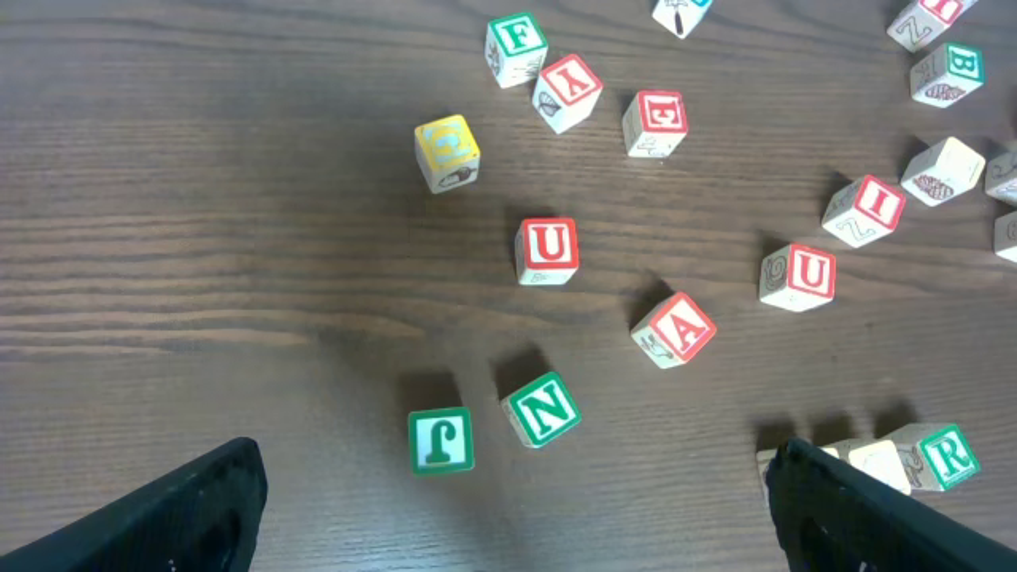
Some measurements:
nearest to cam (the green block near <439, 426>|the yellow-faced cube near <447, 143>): the green block
